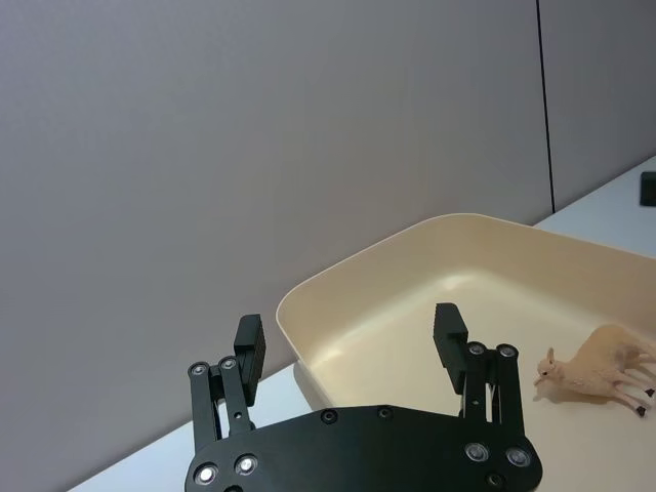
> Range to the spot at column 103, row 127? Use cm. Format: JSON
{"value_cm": 29}
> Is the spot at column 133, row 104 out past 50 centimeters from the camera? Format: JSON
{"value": false}
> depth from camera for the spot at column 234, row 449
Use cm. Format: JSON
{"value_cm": 11}
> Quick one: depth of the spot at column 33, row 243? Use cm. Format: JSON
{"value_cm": 29}
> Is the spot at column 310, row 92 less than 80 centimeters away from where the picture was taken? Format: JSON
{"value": true}
